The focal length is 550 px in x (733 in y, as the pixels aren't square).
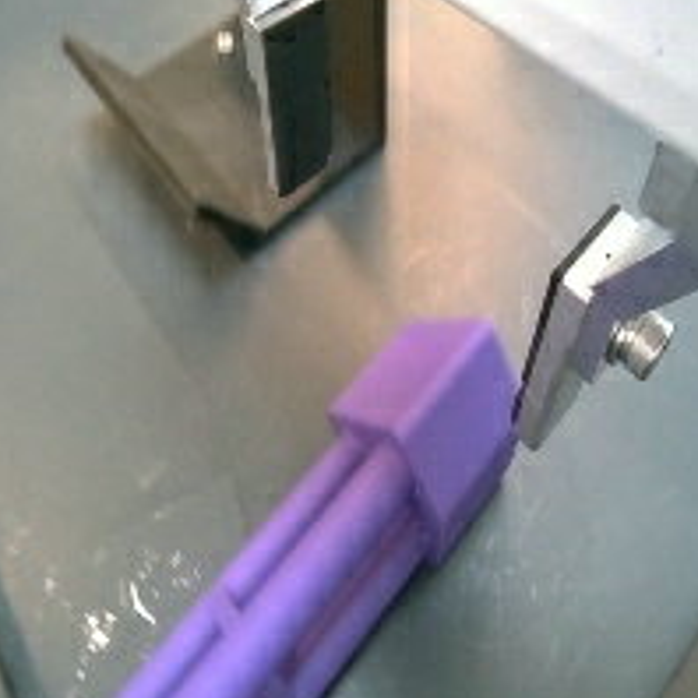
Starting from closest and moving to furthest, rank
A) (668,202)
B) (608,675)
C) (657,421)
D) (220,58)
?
(668,202) < (608,675) < (657,421) < (220,58)

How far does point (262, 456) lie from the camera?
0.699 feet

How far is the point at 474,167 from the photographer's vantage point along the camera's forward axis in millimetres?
278

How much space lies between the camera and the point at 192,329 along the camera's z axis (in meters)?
0.242

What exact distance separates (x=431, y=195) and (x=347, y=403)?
0.115m

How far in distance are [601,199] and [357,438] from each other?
0.540 ft

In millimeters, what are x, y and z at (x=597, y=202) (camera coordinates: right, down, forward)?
(120, -53, 263)

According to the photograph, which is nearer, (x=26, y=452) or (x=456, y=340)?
(x=456, y=340)

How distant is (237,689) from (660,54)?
0.135 meters

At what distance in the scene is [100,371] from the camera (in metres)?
0.234

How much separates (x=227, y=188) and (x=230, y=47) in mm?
82

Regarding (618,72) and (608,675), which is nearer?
(618,72)

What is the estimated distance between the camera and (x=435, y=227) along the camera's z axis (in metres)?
0.261

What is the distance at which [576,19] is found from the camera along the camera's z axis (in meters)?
0.068

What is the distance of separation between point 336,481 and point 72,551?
0.332 ft

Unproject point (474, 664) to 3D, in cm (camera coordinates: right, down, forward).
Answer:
(4.1, 7.7, 17.5)

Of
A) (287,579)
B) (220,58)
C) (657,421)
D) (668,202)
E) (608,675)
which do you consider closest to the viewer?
(668,202)

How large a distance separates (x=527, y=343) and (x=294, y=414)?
0.099 m

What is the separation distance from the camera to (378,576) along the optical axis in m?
0.171

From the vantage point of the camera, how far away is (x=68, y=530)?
20.4 centimetres

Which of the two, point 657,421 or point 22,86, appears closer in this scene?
point 657,421

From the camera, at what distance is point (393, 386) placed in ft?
0.573

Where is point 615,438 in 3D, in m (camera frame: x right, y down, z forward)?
(0.103, 0.026, 0.208)
